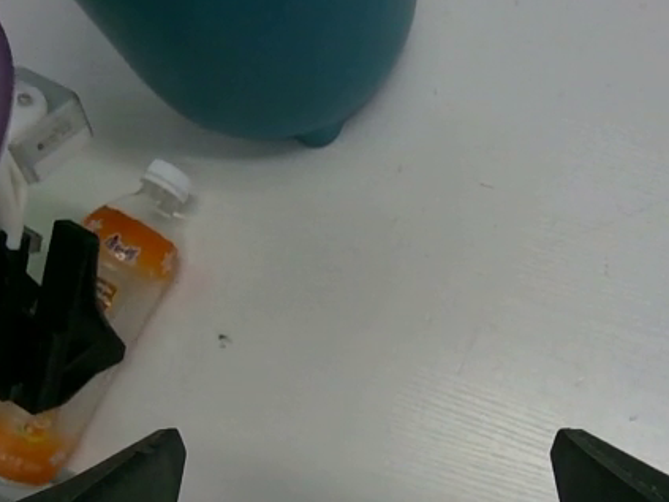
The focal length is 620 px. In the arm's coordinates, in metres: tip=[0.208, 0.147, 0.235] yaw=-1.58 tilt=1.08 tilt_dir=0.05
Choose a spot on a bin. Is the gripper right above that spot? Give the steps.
Bin: pixel (255, 40)
Where the gripper would land: (410, 474)
Gap right in the picture ~ -0.071 m
Gap up in the picture ~ 0.219 m
Picture right, in the arm's axes = (cos(yaw), sin(yaw)) = (cos(-1.58), sin(-1.58)) = (-0.009, -1.000)
Picture up, in the arm's axes = (-sin(yaw), cos(yaw)) = (1.000, -0.009)
Move = gap right * picture right + gap up * picture up = -0.071 * (-0.009, -1.000) + 0.219 * (1.000, -0.009) = (0.220, 0.069) m
Target = tip + move = (0.208, 0.147) + (0.220, 0.069) = (0.428, 0.216) m
Length of the move = sqrt(0.220**2 + 0.069**2) = 0.231 m
Lined up (within 0.02 m)? 0.231 >= 0.02, so no
